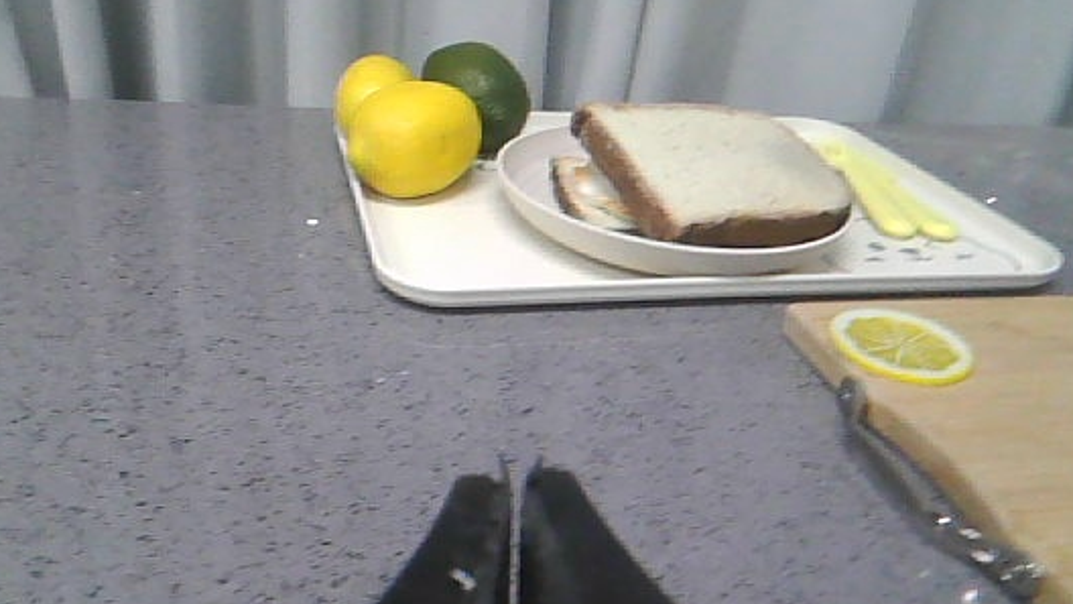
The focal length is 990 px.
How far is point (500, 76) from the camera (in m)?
0.606
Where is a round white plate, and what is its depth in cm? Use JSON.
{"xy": [525, 157], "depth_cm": 59.0}
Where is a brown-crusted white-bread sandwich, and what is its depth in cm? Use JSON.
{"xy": [706, 175], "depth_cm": 50.5}
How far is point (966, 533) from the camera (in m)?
0.333
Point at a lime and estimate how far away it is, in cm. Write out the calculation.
Location: (472, 66)
Endpoints: (448, 45), (515, 132)
Size in pixels = sqrt((515 - 448)^2 + (132 - 45)^2) = 110 px
Real size: about 6.8 cm
Depth = focal length * real size / size in pixels = 990 * 6.8 / 110 = 61.2 cm
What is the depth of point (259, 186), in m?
0.564
